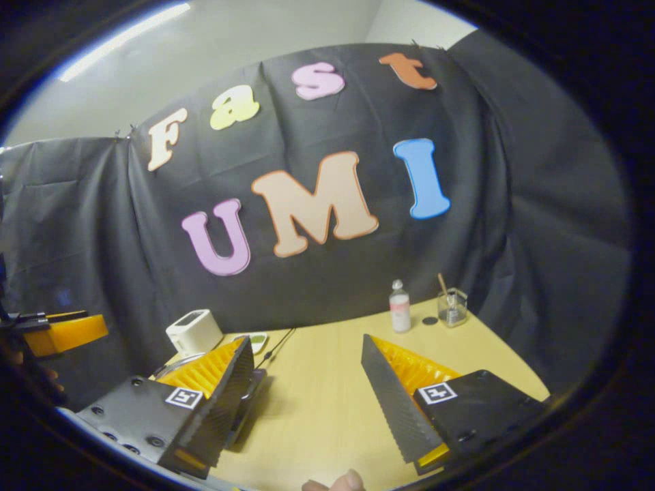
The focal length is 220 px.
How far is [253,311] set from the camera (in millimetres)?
820

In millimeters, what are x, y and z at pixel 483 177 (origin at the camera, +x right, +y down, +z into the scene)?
(597, -291, 635)

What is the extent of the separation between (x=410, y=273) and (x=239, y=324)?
74.1cm

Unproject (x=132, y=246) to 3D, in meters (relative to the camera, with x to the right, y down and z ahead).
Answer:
(-0.877, -0.002, 0.701)

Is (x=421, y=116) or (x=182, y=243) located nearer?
(x=421, y=116)

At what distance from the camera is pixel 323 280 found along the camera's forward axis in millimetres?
775

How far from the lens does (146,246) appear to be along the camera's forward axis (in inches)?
28.68

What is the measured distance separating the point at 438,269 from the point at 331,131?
678 millimetres

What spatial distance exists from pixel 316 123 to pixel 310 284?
26.31 inches

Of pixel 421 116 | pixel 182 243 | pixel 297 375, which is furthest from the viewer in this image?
pixel 182 243

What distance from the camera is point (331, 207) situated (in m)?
0.727

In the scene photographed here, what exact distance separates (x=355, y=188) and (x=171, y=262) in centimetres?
84.3

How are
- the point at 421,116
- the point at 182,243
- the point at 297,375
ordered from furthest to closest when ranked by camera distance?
the point at 182,243, the point at 421,116, the point at 297,375

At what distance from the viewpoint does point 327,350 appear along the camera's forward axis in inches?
23.62

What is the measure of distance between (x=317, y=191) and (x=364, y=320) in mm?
550

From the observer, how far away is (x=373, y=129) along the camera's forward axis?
2.177 ft

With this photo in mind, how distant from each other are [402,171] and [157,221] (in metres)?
1.015

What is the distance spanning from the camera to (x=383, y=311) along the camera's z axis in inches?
30.74

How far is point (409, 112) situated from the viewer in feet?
2.060

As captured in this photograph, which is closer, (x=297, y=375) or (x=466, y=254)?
(x=297, y=375)

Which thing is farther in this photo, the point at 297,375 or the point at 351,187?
the point at 351,187

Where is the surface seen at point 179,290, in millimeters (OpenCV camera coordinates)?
(-678, 233, 820)

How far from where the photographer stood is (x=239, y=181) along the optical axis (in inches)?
29.00
